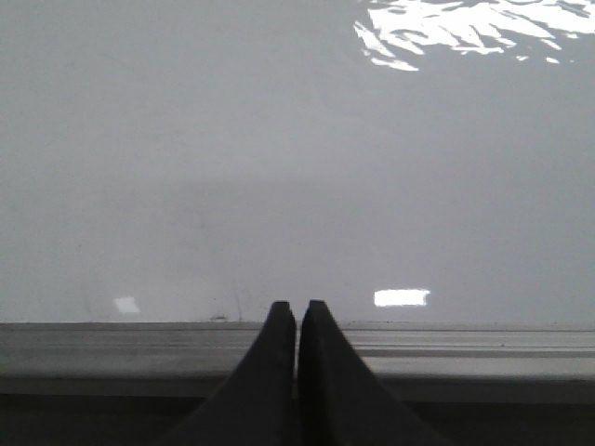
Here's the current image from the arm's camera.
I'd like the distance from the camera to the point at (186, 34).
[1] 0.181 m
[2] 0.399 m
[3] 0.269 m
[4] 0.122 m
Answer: 1
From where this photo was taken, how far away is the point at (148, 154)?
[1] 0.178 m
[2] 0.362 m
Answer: 1
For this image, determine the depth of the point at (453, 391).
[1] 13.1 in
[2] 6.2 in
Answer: 2
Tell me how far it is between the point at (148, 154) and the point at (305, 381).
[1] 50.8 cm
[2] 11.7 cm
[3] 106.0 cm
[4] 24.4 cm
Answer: 2
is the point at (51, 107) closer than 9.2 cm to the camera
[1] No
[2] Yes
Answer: 1
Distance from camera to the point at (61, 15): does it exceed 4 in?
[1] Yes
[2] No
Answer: 1
